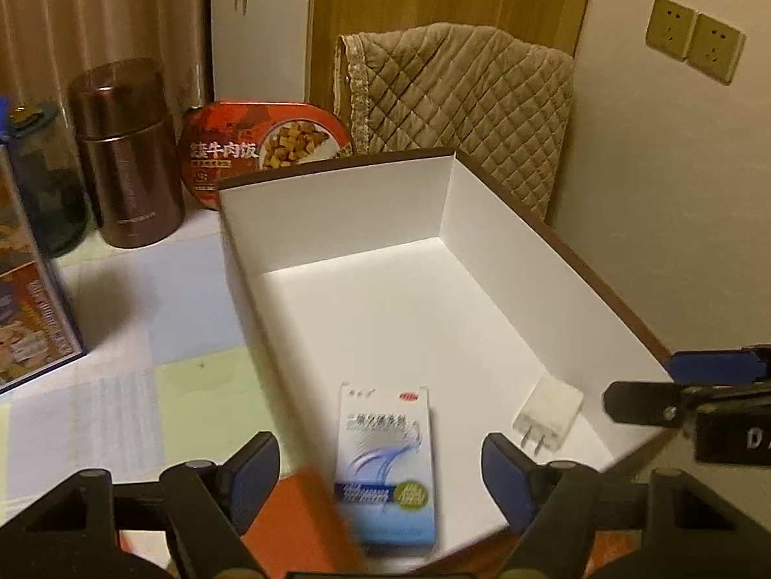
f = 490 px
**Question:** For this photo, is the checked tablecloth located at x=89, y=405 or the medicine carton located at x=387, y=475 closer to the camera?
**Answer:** The medicine carton is nearer.

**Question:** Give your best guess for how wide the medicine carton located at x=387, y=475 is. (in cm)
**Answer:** Around 6.5 centimeters across.

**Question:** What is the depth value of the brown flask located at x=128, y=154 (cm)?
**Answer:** Depth: 42.7 centimeters.

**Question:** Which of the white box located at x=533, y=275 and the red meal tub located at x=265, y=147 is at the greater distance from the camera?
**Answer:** The more distant is the red meal tub.

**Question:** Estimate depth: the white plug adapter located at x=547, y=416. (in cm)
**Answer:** Around 36.2 centimeters.

